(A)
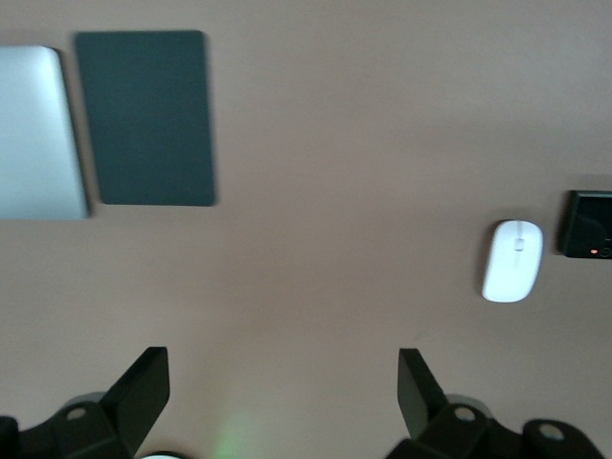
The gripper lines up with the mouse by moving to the right.
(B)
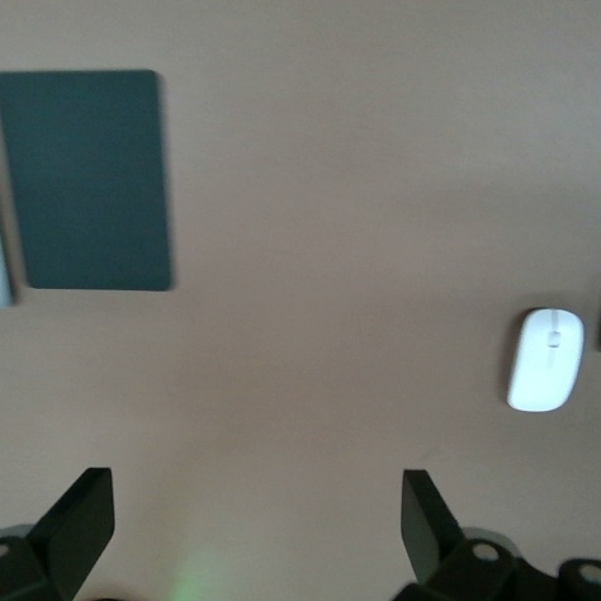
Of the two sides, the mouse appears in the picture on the right.
